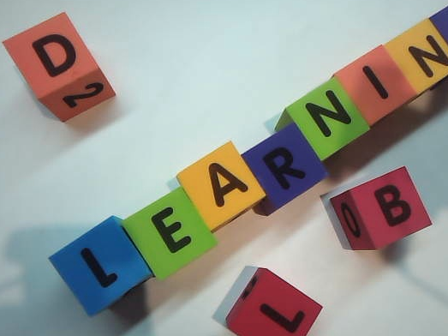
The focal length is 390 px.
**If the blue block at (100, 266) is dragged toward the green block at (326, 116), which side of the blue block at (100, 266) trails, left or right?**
left

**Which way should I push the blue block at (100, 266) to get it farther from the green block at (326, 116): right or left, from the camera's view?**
left

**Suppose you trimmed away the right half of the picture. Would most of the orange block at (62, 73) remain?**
yes

